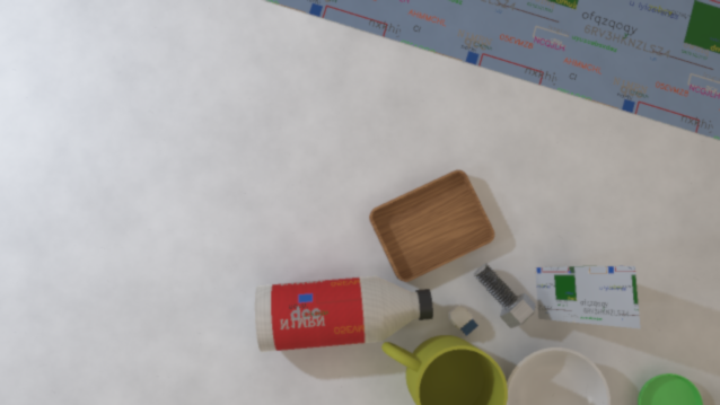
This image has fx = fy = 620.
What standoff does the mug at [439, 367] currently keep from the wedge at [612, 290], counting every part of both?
About 72 millimeters
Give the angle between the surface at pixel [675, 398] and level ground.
About 0 deg
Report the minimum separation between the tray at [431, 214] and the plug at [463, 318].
About 44 millimeters
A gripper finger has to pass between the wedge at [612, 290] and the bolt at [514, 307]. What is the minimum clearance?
About 13 millimeters
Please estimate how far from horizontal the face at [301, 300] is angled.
About 30 deg
